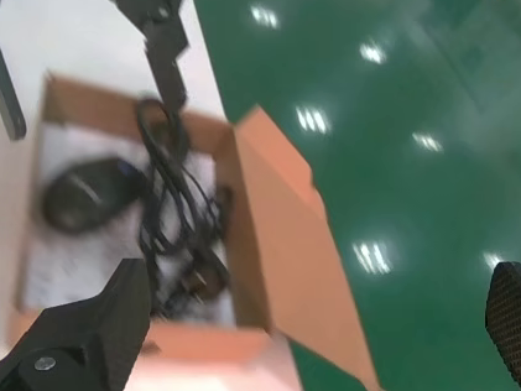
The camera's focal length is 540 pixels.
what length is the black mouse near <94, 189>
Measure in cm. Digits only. 8.4
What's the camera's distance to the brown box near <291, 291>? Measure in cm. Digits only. 45.4
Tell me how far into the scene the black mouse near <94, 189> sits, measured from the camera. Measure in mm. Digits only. 414
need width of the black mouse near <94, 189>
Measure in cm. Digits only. 4.8
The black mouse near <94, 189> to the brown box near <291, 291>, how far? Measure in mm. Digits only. 176
